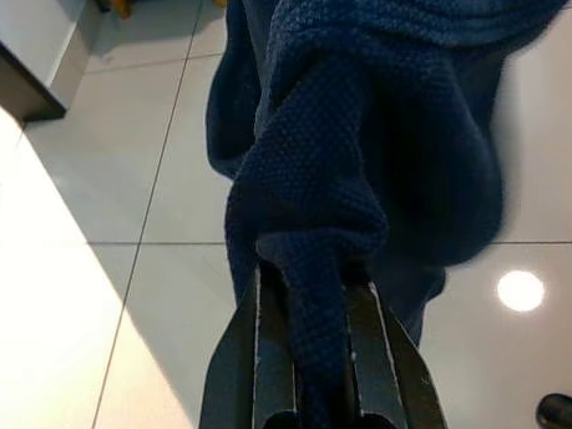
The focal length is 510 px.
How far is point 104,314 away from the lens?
996 mm

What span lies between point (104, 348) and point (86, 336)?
48 mm

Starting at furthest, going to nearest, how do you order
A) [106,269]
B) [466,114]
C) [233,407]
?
1. [106,269]
2. [466,114]
3. [233,407]

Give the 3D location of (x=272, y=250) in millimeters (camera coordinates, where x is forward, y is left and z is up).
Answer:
(85, 2, -6)

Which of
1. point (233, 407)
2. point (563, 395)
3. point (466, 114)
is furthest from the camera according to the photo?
point (563, 395)

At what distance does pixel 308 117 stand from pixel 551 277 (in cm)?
89.1

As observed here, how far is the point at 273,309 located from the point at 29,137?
4.500 feet

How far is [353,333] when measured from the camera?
7.6 centimetres

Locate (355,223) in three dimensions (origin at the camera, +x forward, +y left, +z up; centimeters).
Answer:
(8.4, -1.1, -0.1)

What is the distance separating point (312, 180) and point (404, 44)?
0.084 feet

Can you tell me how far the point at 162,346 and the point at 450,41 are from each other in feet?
3.096

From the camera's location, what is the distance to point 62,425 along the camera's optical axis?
36.00 inches

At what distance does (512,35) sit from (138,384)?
953 mm

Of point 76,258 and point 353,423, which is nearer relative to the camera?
point 353,423

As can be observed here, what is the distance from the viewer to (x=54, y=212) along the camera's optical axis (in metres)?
1.136

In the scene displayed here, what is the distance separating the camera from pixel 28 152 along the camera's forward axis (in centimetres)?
124.0

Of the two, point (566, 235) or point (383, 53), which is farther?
point (566, 235)

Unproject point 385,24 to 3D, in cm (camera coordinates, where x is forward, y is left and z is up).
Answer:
(7.7, -1.5, 2.9)

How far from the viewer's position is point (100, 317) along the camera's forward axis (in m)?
0.995

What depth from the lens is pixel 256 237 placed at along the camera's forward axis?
9.4 cm

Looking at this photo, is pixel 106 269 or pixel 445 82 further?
pixel 106 269

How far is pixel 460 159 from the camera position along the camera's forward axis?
92 millimetres

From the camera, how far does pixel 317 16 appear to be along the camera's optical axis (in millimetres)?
78
